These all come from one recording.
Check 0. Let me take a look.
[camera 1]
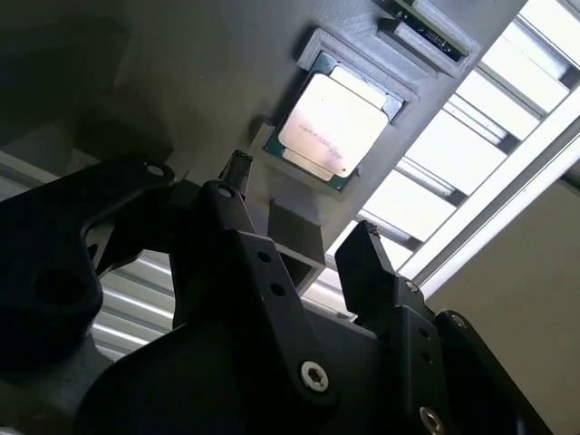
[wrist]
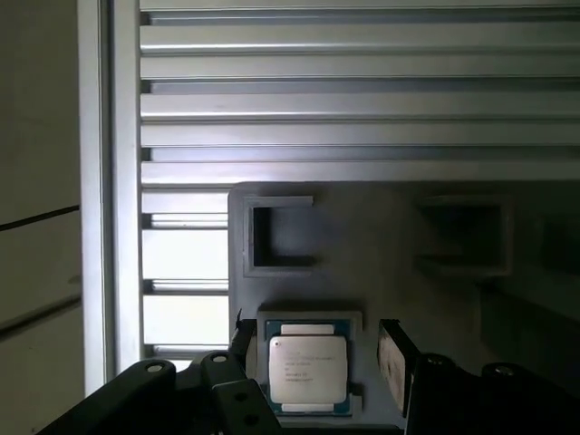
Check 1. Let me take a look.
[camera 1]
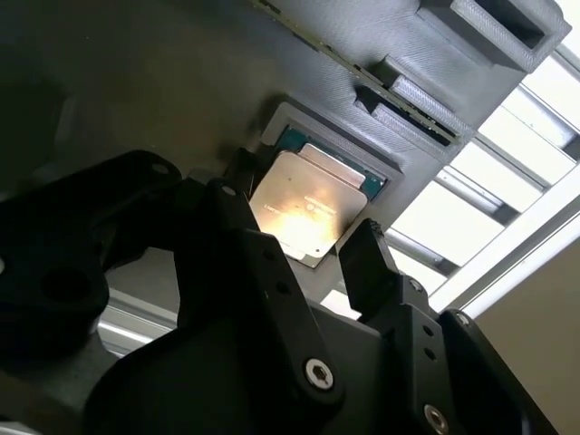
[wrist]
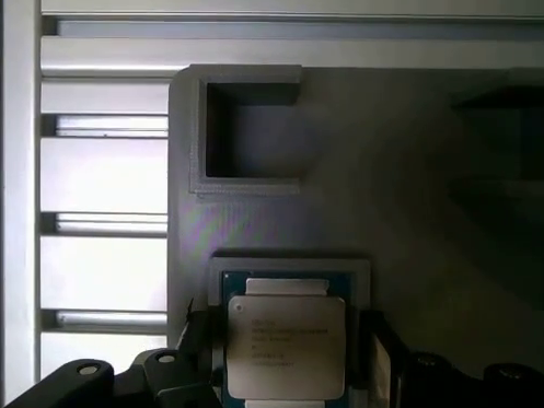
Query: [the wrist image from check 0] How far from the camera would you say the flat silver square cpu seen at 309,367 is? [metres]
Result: around 0.193 m
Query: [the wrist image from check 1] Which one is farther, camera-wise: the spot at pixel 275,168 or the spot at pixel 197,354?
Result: the spot at pixel 275,168
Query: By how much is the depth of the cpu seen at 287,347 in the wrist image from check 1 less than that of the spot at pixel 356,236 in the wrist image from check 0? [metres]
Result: 0.051 m
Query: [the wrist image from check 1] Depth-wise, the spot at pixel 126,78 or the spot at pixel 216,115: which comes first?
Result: the spot at pixel 216,115
